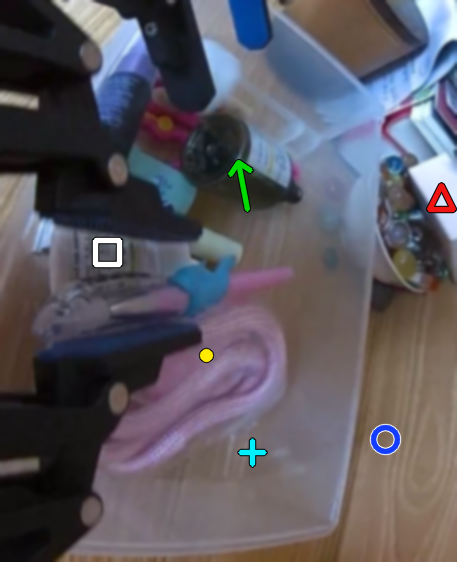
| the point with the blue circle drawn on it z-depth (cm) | 25.9 |
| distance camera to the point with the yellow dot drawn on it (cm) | 16.2 |
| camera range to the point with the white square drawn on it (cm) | 11.9 |
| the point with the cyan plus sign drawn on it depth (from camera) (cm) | 20.7 |
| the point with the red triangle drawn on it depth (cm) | 22.3 |
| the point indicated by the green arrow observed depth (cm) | 16.8 |
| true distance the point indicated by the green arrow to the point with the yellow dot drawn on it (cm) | 8.8 |
